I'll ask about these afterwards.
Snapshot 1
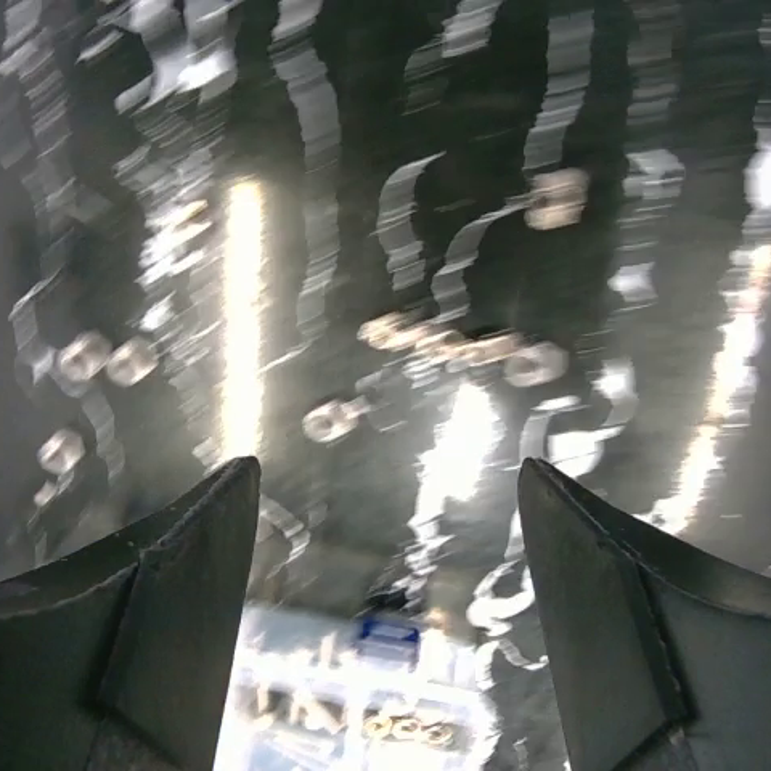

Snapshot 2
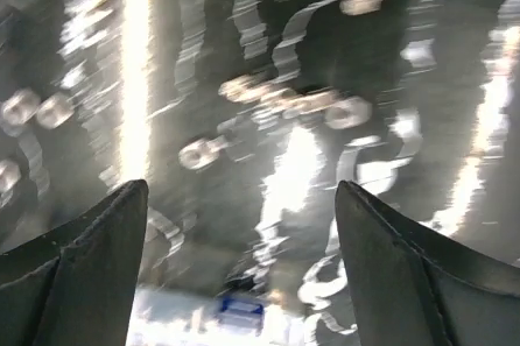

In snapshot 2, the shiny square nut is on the left.
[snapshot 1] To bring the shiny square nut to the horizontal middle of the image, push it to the right.
